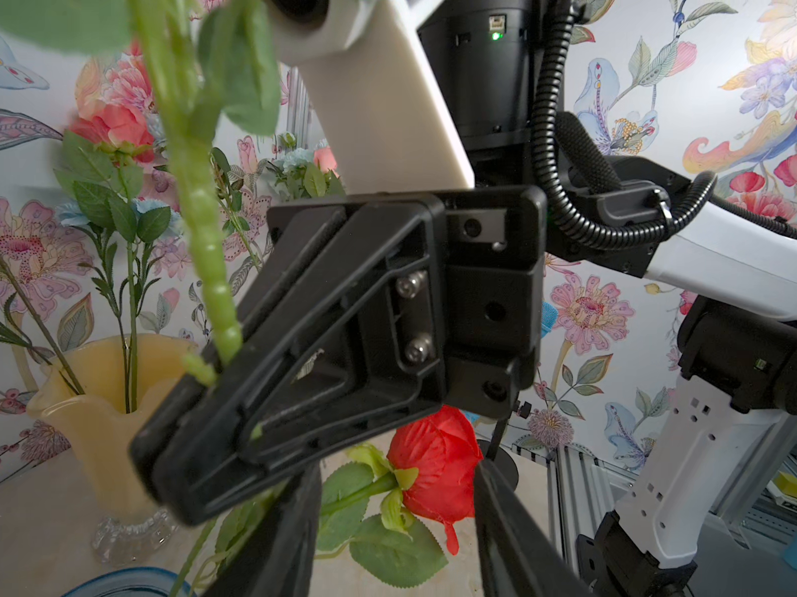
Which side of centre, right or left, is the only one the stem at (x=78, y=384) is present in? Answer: Left.
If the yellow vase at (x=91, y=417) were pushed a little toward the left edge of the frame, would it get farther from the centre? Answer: Yes.
